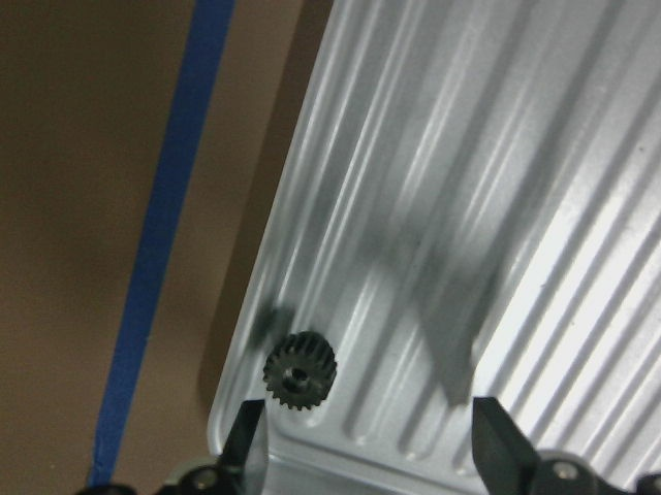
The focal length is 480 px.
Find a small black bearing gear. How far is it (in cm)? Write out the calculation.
Position in the image: (302, 366)
Edge pixels: (286, 404), (315, 332)
Apparent span = √((315 - 286)² + (404 - 332)²) = 78 px
Physical span ≈ 2.3 cm
Distance = focal length · physical span / apparent span = 480 · 2.3 / 78 = 14.2 cm
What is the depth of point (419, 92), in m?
0.126
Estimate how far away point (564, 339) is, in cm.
14.7
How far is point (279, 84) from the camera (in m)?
0.129
